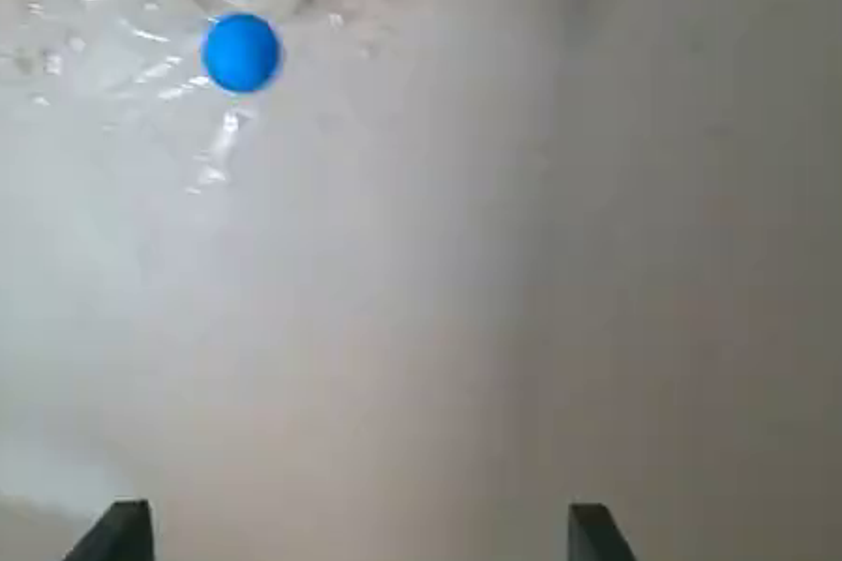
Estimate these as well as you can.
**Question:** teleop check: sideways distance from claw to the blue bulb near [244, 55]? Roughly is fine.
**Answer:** 69 mm to the left

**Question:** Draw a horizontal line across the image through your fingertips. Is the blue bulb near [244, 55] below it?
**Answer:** no

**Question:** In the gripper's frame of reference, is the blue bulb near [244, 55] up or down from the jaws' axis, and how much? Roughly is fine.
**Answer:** 129 mm up

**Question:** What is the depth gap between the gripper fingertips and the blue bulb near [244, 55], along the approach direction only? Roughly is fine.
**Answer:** about 207 mm

